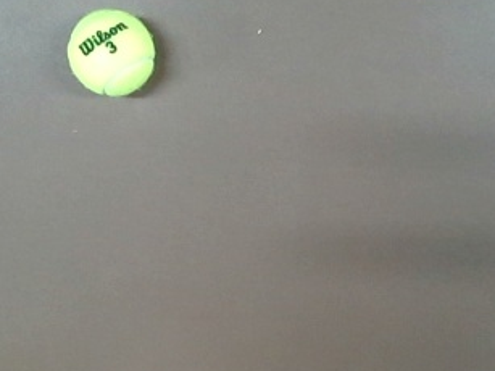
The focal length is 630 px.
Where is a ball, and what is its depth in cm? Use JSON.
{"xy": [110, 50], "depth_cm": 48.2}
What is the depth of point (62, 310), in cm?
59.7
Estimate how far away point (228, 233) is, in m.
0.580
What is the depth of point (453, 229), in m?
0.582
